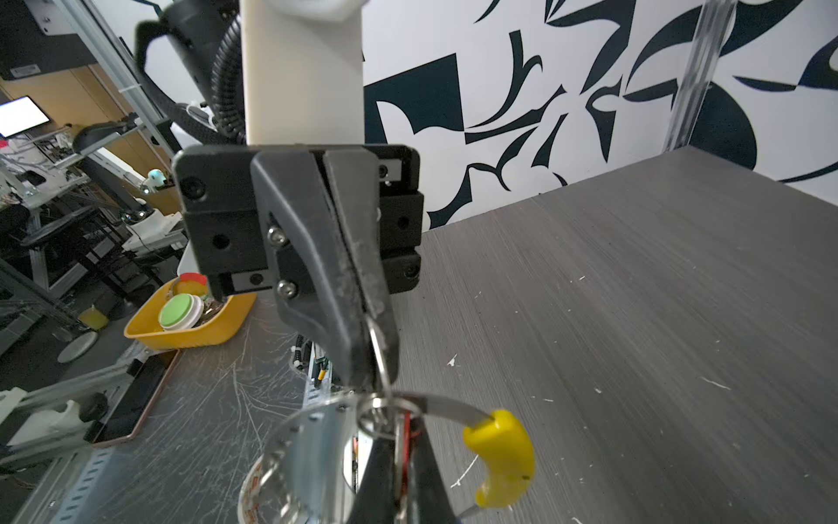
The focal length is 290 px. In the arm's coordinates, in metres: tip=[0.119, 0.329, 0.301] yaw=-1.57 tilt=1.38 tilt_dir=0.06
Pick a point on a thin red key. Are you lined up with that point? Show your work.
Thin red key: pixel (406, 431)
Where the gripper would land if lowered vertically: (396, 433)
Gap right in the picture: about 0.006 m
Gap up in the picture: about -0.005 m
Picture right, in the arm's axes = (cos(yaw), sin(yaw)) = (cos(-1.57), sin(-1.57)) = (0.001, -1.000)
Picture up, in the arm's axes = (-sin(yaw), cos(yaw)) = (1.000, 0.001)
Move = gap right * picture right + gap up * picture up = 0.006 * (0.001, -1.000) + (-0.005) * (1.000, 0.001) = (-0.005, -0.006) m
New position = tip + move = (0.119, 0.329) + (-0.005, -0.006) = (0.114, 0.323) m
Length of the move = sqrt((-0.005)^2 + (-0.006)^2) = 0.008 m
Lined up (within 0.02 m)? 0.008 < 0.02, so yes
